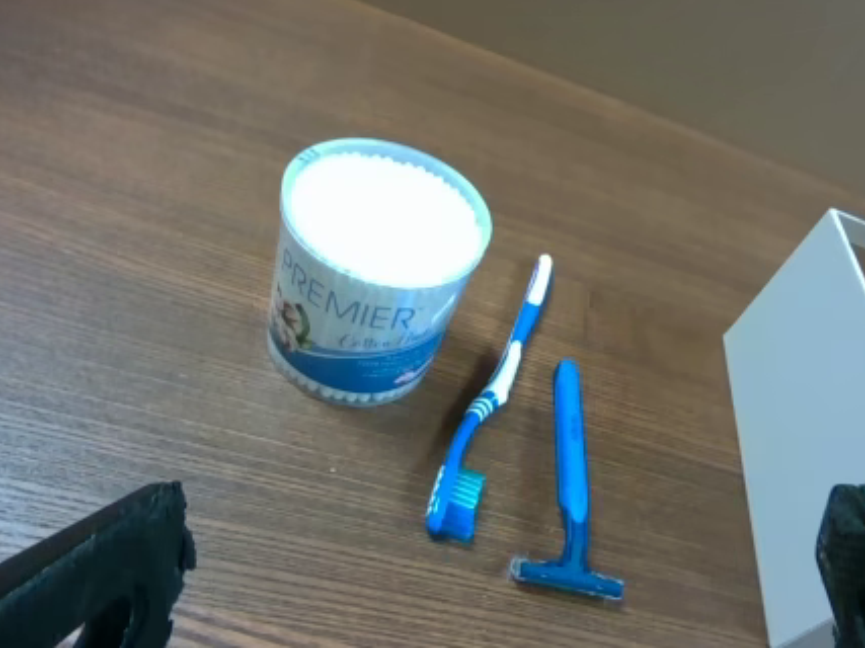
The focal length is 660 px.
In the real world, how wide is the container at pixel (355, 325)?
67 millimetres or so.

